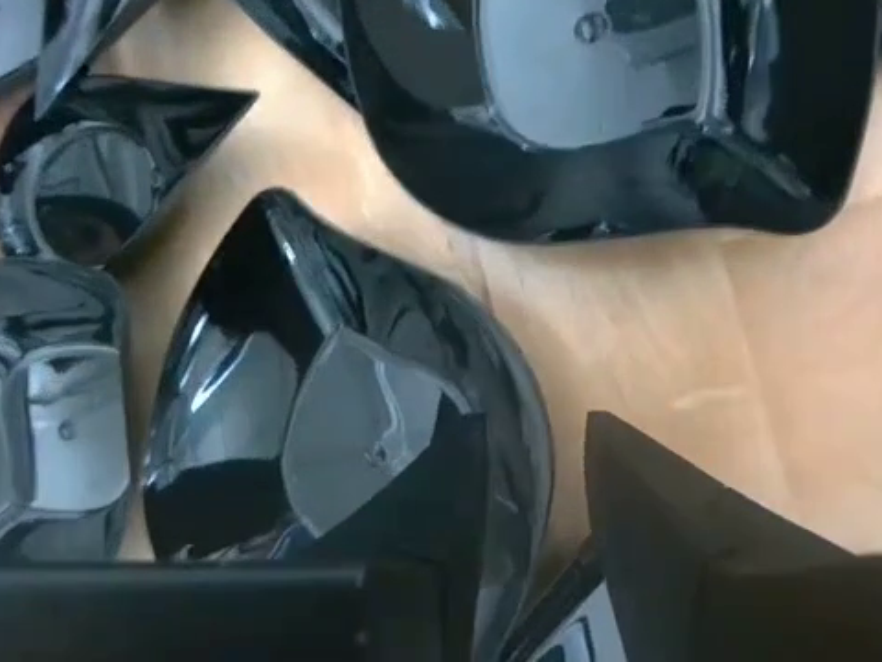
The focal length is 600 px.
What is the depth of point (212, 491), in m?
0.12
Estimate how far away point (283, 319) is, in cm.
11.5
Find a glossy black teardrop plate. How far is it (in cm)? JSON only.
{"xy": [94, 162], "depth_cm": 14.6}
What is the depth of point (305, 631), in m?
0.04
